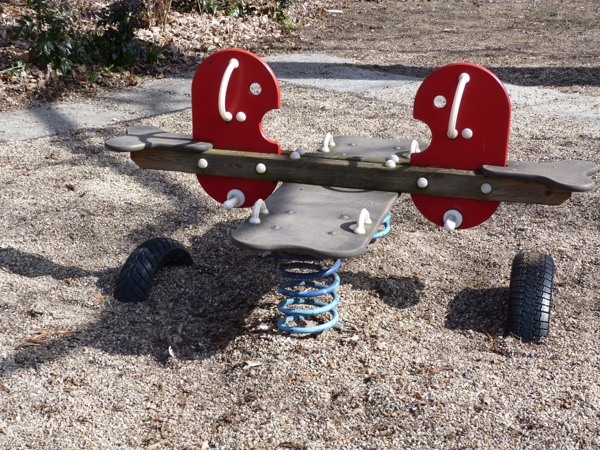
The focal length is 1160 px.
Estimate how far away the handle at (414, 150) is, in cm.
460.6
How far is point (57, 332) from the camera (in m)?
3.78
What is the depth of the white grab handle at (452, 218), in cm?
409.6
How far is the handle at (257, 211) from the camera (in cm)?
381.6
